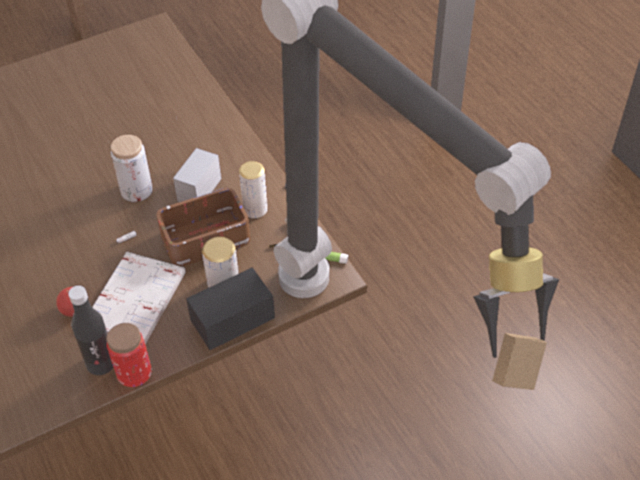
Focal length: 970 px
How much distance separates the camera from the bin seen at <202, 225>? Round it.
Answer: Approximately 2.2 m.
Estimate how far from the lens the block seen at <197, 175> is. Round it.
Answer: Approximately 2.2 m.
Is the separation between the box seen at <231, 308> and the camera under 0.8 m? (Y/N)
Answer: N
the point at <231, 362> or the jar seen at <131, 168> nearer to camera
Answer: Pretty sure it's the jar seen at <131, 168>.
